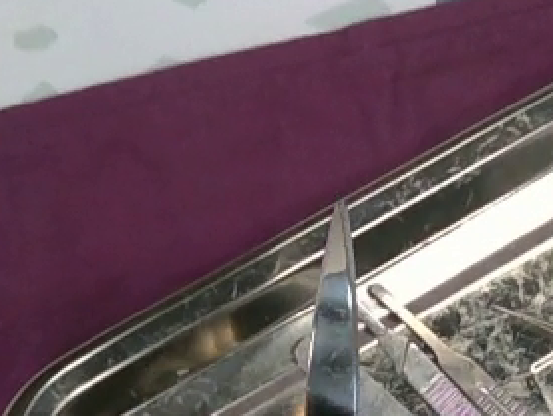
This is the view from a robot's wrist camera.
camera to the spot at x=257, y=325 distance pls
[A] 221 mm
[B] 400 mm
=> [A] 221 mm
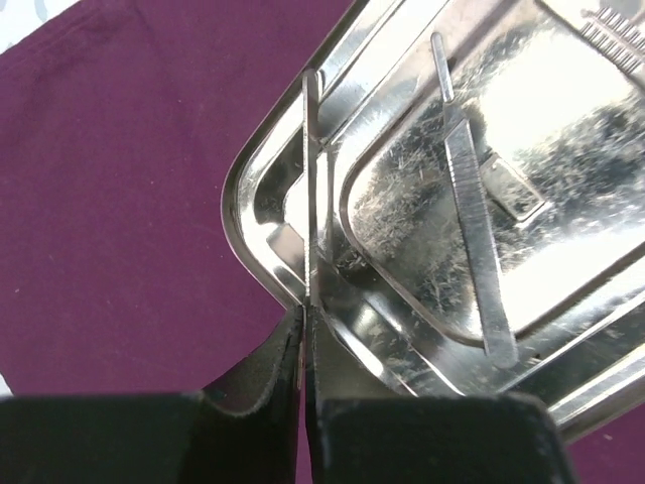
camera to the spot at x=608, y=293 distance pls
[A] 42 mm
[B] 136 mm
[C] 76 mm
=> [B] 136 mm
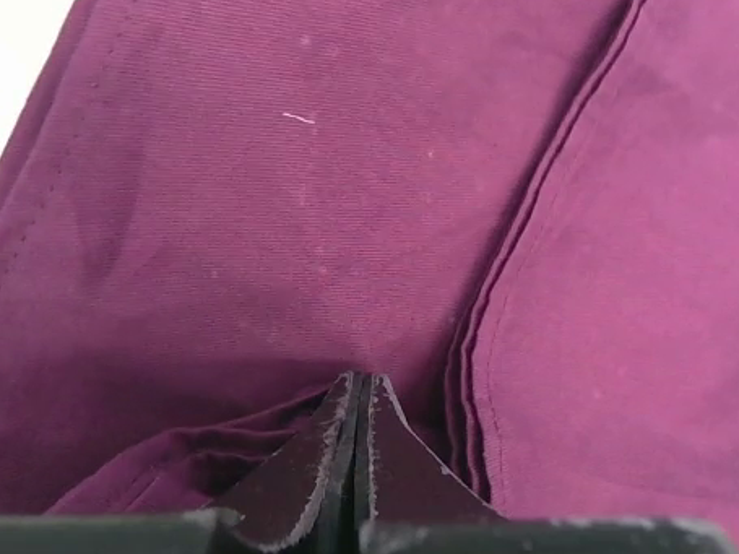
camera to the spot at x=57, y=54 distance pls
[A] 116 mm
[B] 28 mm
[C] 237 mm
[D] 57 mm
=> [A] 116 mm
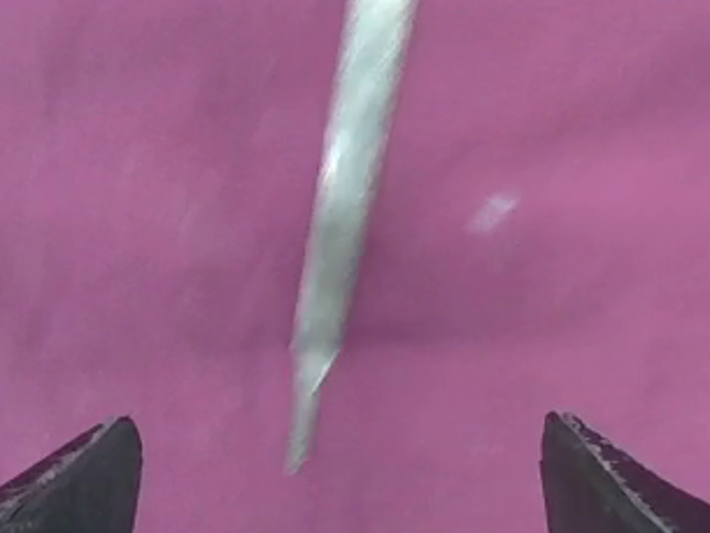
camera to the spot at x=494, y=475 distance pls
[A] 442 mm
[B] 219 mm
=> [B] 219 mm
